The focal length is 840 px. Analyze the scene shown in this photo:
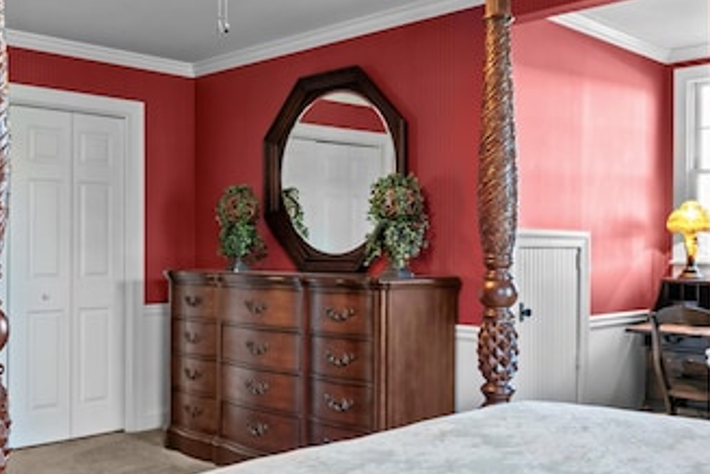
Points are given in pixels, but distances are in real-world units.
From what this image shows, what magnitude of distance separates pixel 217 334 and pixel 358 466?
311 centimetres

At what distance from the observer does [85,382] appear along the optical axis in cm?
531

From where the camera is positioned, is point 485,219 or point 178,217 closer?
point 485,219

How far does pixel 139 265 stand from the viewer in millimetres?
5573

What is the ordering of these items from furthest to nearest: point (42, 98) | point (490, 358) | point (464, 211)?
1. point (42, 98)
2. point (464, 211)
3. point (490, 358)

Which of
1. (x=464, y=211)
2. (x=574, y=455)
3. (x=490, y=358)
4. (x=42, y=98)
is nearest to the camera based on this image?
(x=574, y=455)

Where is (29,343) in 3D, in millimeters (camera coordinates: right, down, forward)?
(-1988, 650, 5058)

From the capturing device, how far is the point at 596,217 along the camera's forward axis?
4744 mm

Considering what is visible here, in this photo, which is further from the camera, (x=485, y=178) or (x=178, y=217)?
(x=178, y=217)

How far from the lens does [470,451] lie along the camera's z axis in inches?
73.5

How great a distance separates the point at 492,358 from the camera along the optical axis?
8.78 feet

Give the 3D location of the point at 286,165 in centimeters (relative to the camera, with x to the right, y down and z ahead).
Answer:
(-42, -43, 513)

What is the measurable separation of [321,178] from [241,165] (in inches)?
30.5

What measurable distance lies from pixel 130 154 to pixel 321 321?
2139 millimetres

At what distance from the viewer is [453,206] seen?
4218mm

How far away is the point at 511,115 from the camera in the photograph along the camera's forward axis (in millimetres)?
2743

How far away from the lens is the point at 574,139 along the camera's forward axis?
458cm

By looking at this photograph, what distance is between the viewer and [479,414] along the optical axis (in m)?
2.31

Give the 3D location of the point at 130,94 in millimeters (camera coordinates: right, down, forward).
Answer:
(-1474, -933, 5551)

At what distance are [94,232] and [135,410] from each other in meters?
1.21

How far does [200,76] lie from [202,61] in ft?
0.52

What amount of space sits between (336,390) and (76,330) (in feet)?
6.87

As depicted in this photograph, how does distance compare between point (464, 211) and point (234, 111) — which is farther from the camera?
point (234, 111)
